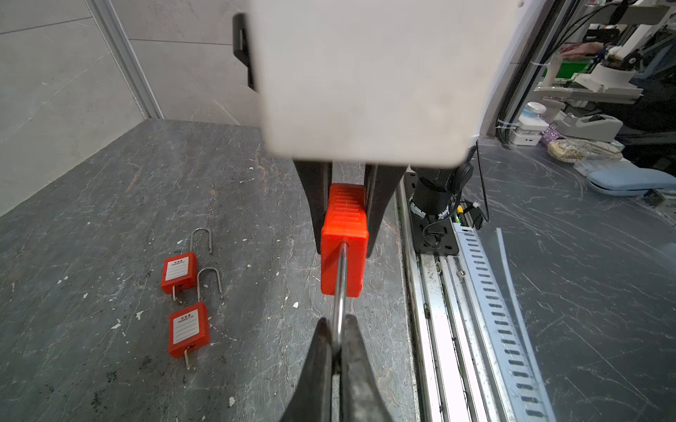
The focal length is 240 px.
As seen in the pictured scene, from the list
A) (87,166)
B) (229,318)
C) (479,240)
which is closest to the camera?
(229,318)

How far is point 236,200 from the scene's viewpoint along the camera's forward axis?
18.39 inches

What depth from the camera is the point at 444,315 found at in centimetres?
32.1

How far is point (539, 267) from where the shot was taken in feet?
1.229

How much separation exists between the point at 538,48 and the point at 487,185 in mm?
320

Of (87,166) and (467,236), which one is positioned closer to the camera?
(467,236)

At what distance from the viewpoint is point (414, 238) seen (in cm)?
40.3

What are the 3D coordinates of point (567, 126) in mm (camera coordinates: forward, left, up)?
(644, -628, 186)

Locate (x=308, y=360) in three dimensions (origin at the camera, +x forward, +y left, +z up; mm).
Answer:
(70, 9, -45)

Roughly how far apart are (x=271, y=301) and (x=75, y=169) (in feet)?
1.831

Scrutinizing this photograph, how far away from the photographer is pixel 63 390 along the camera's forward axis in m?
0.254

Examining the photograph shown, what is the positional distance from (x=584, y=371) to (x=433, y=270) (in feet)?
0.618

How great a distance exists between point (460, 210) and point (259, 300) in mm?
386

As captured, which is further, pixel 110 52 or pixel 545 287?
pixel 110 52

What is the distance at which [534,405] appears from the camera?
0.254m

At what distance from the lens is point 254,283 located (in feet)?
1.134

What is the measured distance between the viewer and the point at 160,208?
44.5cm

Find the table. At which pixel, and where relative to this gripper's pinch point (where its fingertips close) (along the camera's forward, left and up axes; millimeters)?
(109, 219), offset (329, 407, 18)
